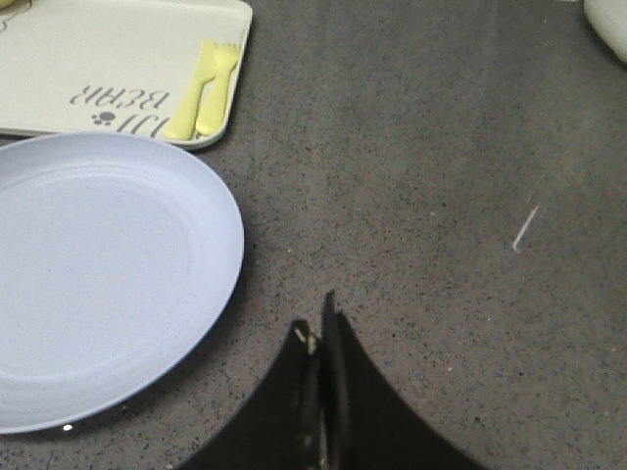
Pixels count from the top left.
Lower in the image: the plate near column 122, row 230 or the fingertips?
The fingertips

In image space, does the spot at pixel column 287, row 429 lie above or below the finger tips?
Below

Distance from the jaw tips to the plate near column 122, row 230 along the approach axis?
229 millimetres

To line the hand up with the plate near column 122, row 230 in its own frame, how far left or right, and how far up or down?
Left by 141 millimetres / down by 58 millimetres

